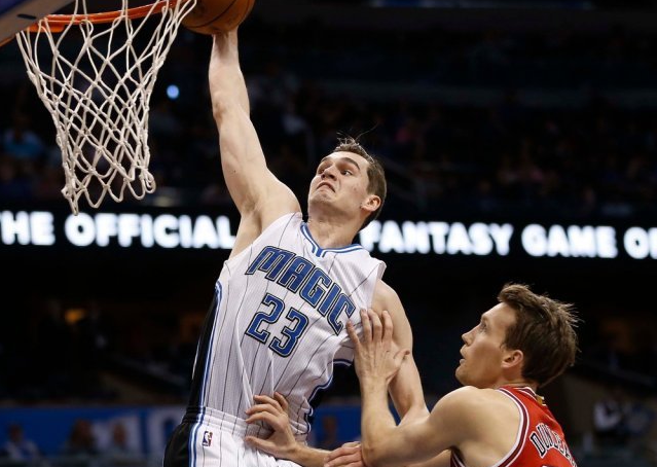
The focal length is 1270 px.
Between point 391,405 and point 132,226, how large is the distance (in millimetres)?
3884

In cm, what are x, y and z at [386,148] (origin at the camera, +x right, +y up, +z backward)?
(83, 122, -1825)

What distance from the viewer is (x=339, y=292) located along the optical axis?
15.8 ft

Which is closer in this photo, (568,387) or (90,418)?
(90,418)

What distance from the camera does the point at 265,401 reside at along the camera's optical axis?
4.63 meters

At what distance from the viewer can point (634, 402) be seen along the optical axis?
1642 centimetres

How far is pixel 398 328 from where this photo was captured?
4953 mm

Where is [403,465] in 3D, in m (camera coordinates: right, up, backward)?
(0.27, -0.84, -4.59)

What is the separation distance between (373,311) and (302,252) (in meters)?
0.35

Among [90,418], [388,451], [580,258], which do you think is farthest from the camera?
[580,258]

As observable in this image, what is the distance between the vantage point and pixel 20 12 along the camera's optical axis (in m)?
4.21

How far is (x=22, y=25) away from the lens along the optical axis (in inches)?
169

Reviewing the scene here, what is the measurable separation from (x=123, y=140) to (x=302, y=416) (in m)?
1.35

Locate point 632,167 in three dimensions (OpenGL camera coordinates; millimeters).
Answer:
(4540, 990, -18977)

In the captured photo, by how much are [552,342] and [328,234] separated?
3.30 ft

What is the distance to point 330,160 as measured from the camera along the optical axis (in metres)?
5.06

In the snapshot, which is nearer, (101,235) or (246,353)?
(246,353)

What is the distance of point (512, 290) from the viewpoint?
4664 mm

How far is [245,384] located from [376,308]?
2.05 ft

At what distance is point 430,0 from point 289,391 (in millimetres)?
18688

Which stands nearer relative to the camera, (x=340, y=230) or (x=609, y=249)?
(x=340, y=230)

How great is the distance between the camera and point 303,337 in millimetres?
4678

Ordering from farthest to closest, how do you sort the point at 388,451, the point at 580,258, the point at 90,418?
the point at 580,258
the point at 90,418
the point at 388,451
